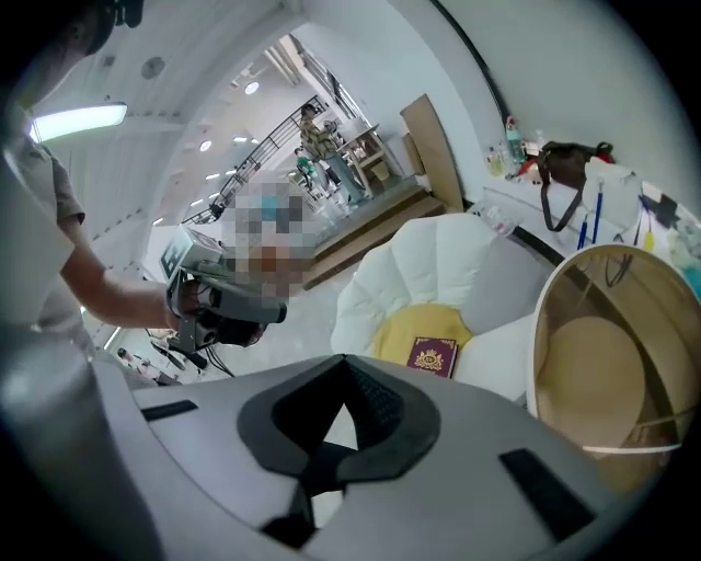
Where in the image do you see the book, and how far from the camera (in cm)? (433, 355), 48.6 cm
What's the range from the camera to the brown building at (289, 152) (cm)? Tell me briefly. I can't spot any brown building.
